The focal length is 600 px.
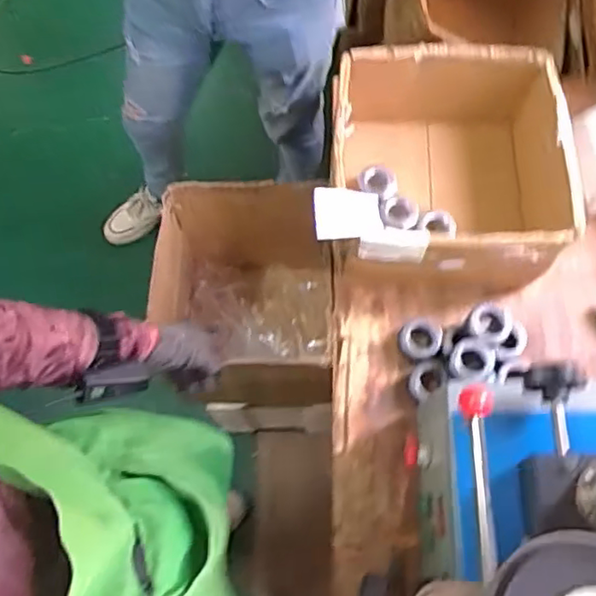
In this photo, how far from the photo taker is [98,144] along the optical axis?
186.7 cm

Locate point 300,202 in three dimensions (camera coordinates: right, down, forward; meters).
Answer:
(0.005, -0.165, 1.046)

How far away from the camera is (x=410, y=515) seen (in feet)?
2.709

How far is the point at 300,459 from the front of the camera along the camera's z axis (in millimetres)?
1433

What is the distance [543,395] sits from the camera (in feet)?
2.143

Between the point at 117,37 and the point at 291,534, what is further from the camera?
the point at 117,37

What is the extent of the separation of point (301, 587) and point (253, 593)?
10.8 cm

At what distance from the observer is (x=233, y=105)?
61.12 inches

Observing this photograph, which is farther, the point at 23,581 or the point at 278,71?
the point at 278,71

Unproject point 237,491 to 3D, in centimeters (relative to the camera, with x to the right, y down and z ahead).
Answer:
(-14.3, 45.9, 143.6)

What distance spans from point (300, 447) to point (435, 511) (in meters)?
0.715

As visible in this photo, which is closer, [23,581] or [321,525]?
[23,581]

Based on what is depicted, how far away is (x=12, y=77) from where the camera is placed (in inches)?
73.77

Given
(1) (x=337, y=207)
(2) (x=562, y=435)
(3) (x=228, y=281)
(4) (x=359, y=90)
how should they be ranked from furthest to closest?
(3) (x=228, y=281)
(4) (x=359, y=90)
(1) (x=337, y=207)
(2) (x=562, y=435)

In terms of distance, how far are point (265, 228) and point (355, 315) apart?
27.3 centimetres

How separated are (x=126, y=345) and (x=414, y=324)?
17.83 inches

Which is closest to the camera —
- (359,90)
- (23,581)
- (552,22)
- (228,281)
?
(23,581)

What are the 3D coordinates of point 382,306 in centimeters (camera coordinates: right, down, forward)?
(13.4, 1.3, 95.6)

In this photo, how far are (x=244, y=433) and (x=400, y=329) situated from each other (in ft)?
2.306

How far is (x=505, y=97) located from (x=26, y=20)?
1.687 metres

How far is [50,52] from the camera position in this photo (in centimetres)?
192.1

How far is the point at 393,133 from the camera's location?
105.1cm

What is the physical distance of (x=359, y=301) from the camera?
3.173ft
